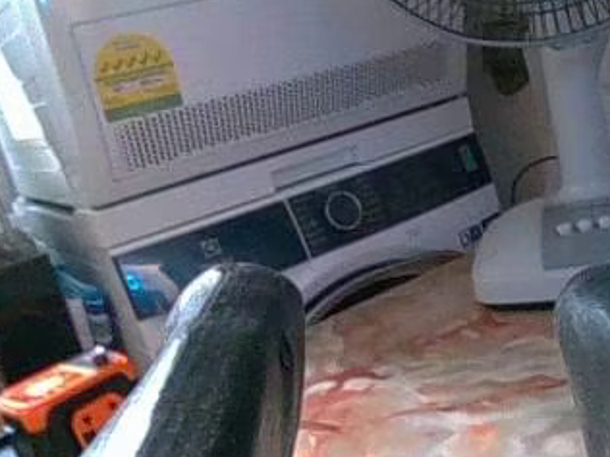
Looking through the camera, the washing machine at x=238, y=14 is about 0.89 m away.
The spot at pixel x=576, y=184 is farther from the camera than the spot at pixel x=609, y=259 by 0.12 m.
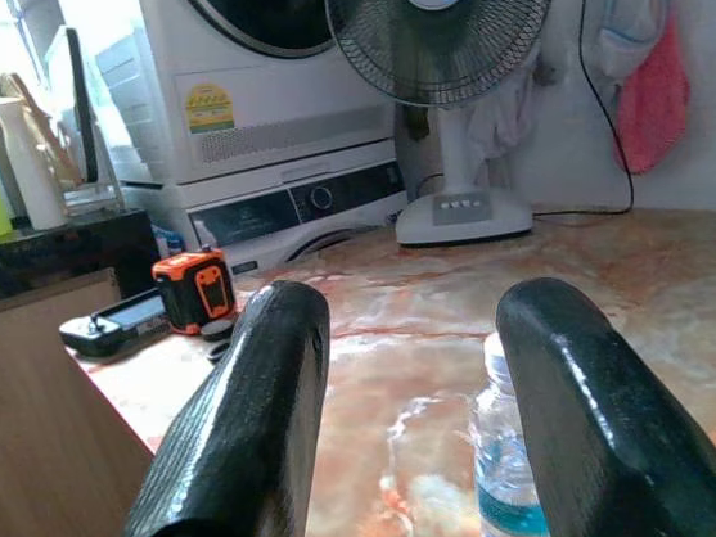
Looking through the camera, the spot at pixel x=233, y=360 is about 0.07 m away.
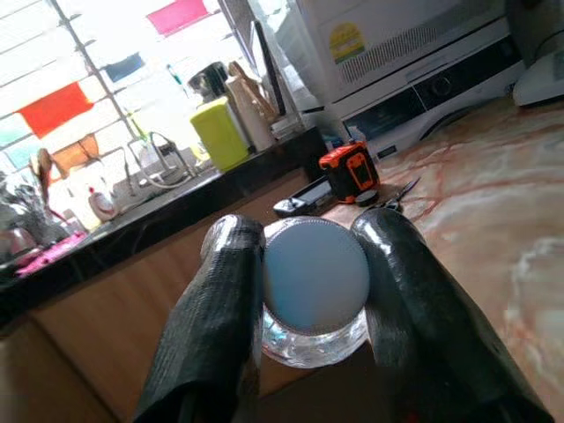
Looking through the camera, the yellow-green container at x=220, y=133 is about 1.13 m away.
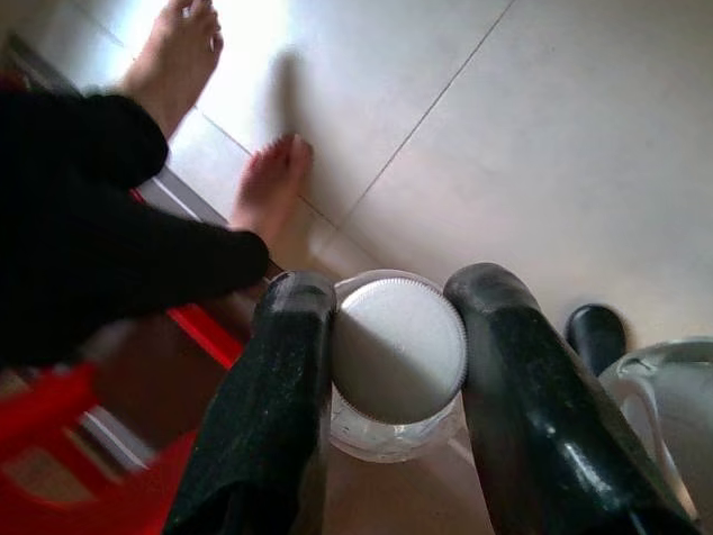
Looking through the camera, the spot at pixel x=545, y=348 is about 0.07 m away.
